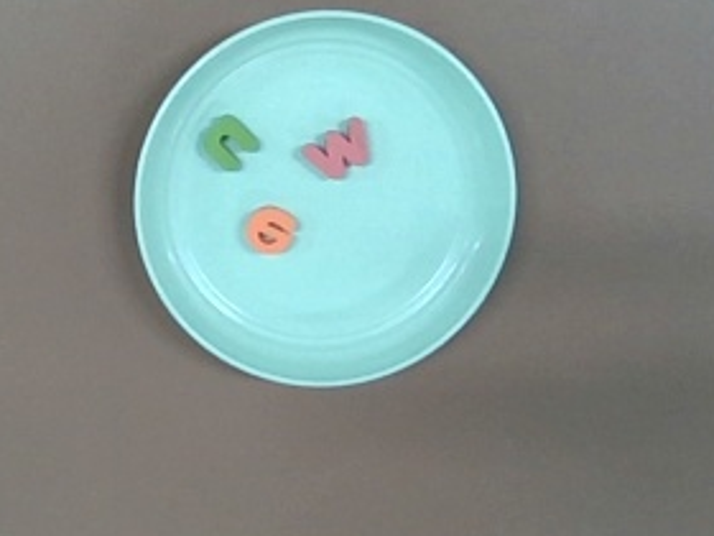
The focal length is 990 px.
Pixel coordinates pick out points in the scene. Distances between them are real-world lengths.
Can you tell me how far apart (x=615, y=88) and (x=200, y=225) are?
234mm

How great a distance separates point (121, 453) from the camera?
1.848ft

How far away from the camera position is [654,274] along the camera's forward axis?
0.578 meters

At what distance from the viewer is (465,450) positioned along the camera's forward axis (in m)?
0.589

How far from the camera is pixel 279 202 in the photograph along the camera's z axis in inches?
21.08

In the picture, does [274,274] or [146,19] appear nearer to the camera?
[146,19]

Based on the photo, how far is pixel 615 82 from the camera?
54.8 cm

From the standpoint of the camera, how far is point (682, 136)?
0.560 meters

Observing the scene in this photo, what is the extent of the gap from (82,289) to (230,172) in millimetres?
106

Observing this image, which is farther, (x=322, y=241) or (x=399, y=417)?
(x=399, y=417)

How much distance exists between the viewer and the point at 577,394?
589mm

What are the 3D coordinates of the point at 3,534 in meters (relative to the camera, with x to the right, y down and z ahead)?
(-0.211, 0.160, 0.567)

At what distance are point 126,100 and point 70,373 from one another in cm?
15.8

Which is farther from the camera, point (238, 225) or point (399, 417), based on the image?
point (399, 417)

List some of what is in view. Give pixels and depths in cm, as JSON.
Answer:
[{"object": "green plate", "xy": [409, 287], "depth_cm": 55.5}]

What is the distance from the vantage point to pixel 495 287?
0.567m

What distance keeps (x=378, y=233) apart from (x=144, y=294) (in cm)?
13.4

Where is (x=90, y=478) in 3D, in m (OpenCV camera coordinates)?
(-0.157, 0.124, 0.565)
